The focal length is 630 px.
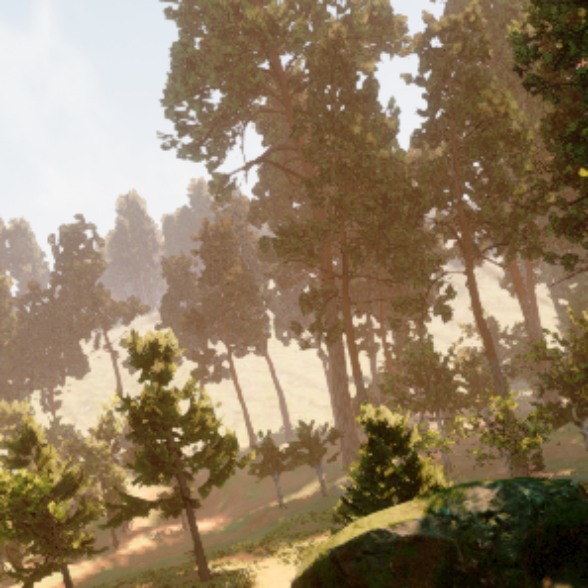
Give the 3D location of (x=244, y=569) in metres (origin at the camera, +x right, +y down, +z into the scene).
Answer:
(-2.24, 12.37, 26.84)

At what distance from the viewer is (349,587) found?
32.6 feet

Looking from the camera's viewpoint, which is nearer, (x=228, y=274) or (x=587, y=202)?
(x=587, y=202)

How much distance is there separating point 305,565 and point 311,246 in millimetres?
36370

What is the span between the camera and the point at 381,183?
42.3 m

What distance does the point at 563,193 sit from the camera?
61182 millimetres

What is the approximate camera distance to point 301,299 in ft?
151

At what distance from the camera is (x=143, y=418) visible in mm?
25383

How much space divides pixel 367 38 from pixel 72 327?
44.3 metres

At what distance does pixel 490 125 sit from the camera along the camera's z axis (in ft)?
135

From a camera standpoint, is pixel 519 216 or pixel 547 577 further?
pixel 519 216

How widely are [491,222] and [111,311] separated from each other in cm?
4975

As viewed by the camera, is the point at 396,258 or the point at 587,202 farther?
the point at 396,258

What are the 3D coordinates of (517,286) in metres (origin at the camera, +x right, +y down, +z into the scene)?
(19.45, -0.30, 56.65)

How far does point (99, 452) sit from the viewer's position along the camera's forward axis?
159 ft

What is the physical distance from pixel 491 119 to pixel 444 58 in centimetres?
510

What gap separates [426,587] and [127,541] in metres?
44.5

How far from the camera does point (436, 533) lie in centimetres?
938

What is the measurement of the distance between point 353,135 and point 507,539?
35461 mm

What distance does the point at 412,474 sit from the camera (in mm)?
15059

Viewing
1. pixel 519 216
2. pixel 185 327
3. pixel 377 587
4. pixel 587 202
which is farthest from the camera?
pixel 185 327

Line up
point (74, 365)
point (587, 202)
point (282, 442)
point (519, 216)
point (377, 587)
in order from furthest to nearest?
1. point (74, 365)
2. point (282, 442)
3. point (519, 216)
4. point (587, 202)
5. point (377, 587)

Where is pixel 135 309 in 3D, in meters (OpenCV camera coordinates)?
(-19.34, 2.33, 76.74)
